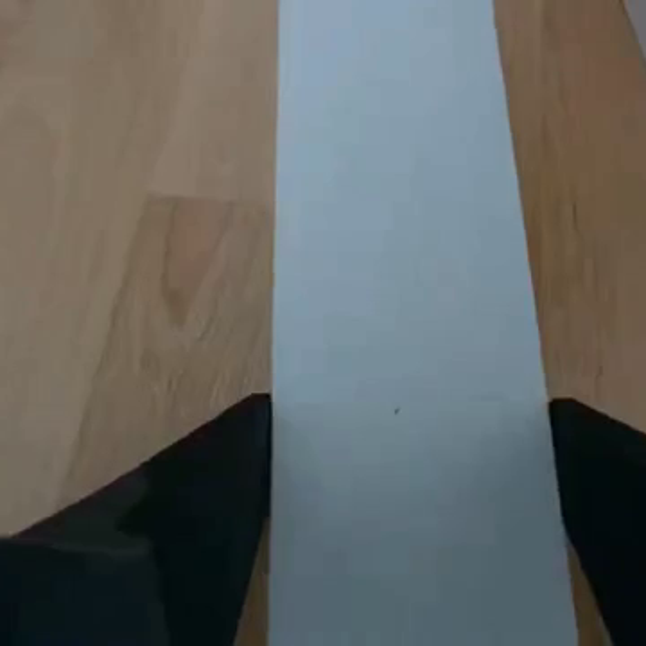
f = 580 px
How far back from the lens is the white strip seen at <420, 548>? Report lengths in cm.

9.7

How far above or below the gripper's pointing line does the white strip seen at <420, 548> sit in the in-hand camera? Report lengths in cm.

1.3 down

